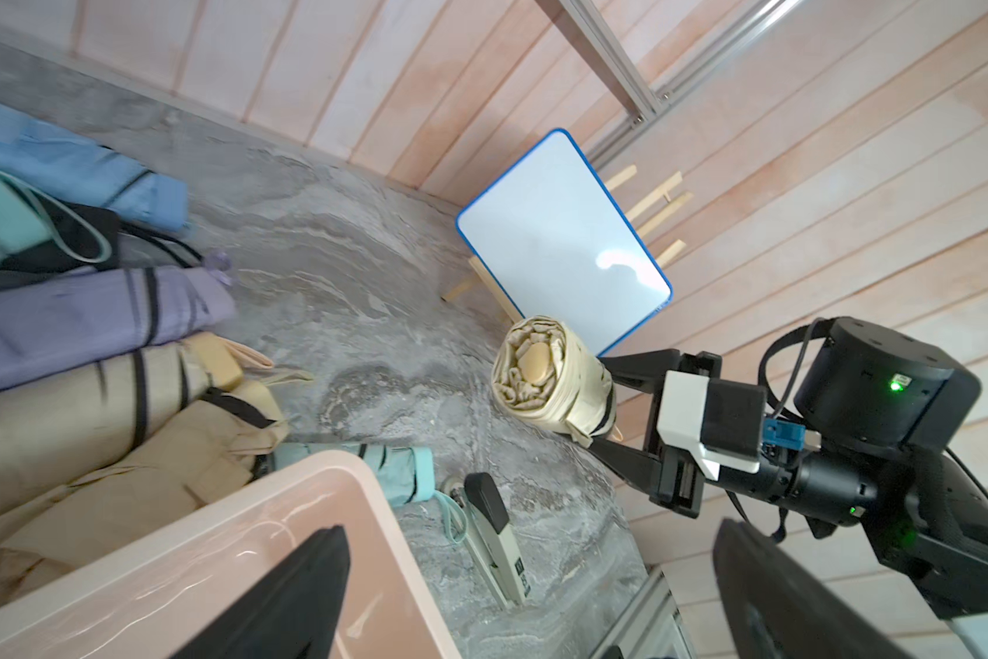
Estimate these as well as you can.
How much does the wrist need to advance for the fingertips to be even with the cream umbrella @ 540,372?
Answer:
It's 11.9 centimetres.
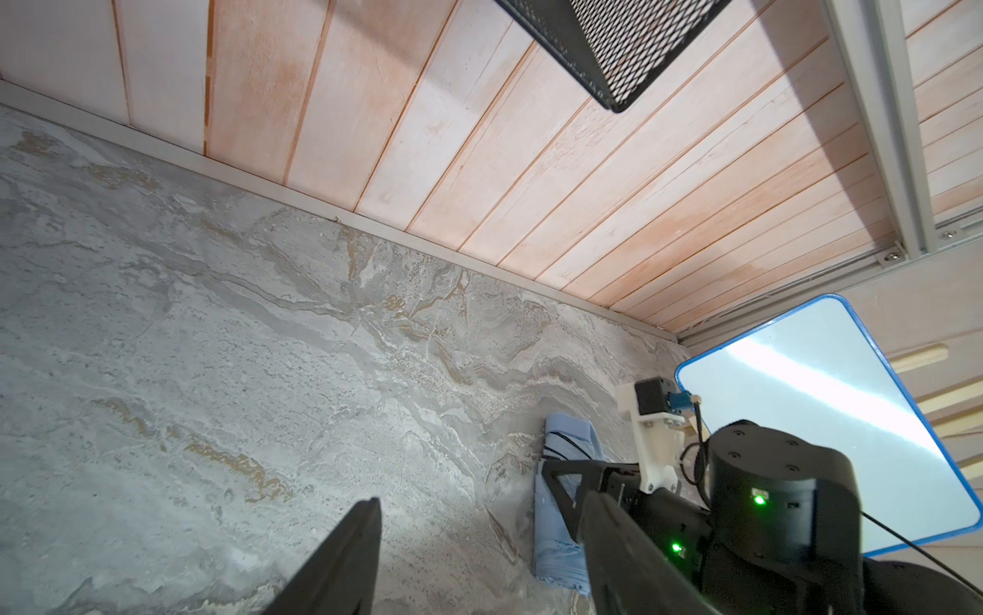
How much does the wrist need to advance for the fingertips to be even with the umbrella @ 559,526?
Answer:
It's 13.7 centimetres.
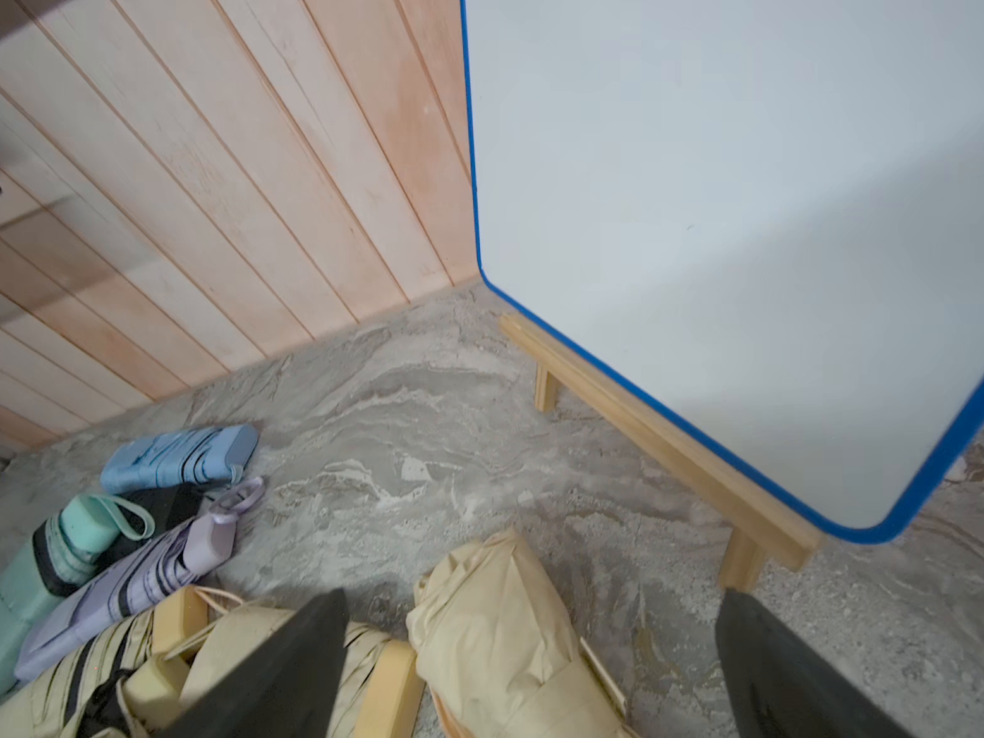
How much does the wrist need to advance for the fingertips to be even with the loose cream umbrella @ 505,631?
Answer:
It's 7.7 centimetres.
